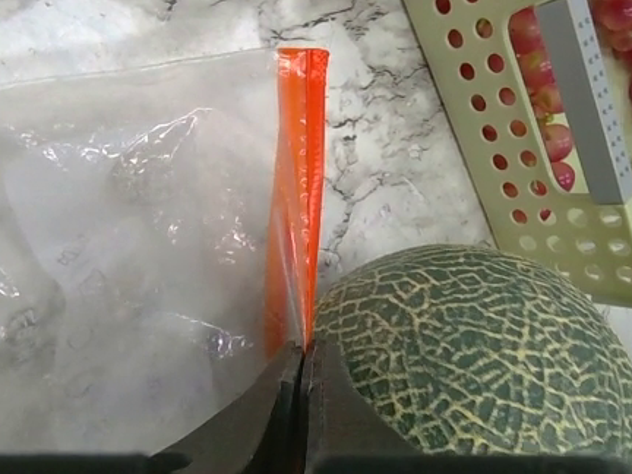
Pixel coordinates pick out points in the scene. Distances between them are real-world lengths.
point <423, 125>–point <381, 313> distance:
5.6 inches
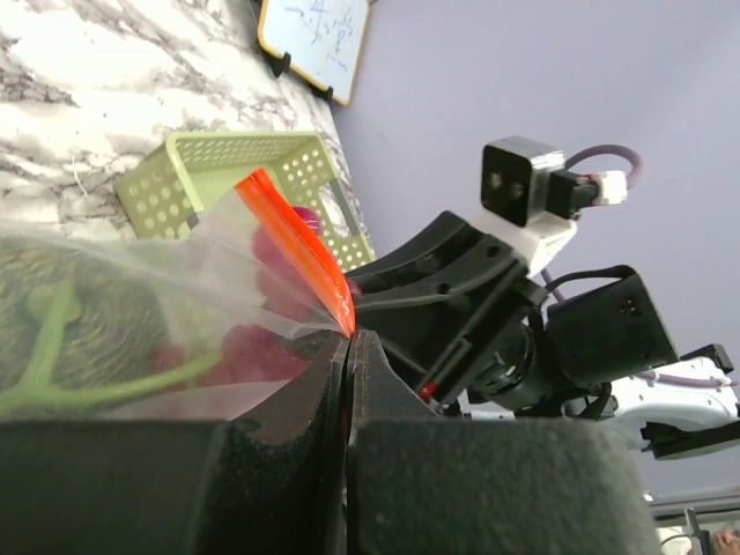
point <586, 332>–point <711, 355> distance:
11.3 inches
